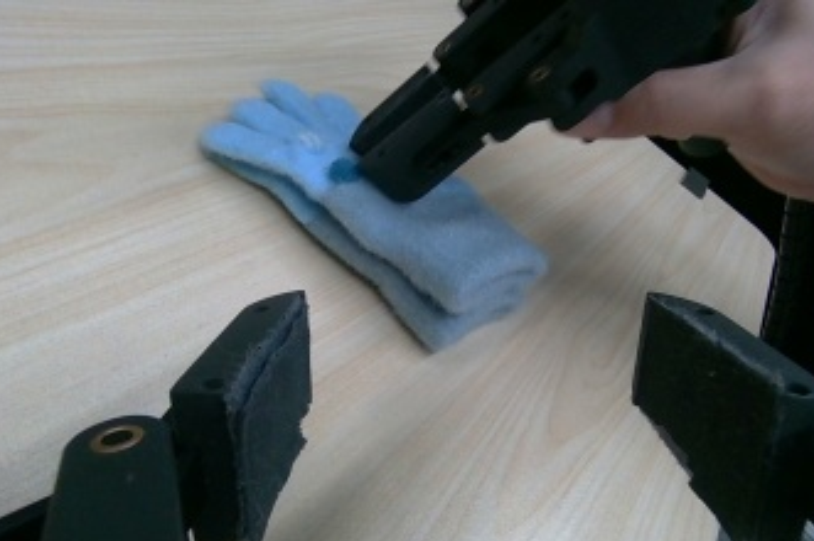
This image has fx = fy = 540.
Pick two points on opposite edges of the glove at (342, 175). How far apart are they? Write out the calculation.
True size ≈ 13.2 cm
Edges: (253, 98), (502, 313)
Size in pixels = √((502 − 253)² + (313 − 98)²) = 329 px
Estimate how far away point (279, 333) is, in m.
0.09
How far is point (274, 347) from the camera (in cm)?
8.3
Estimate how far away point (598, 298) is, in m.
0.26
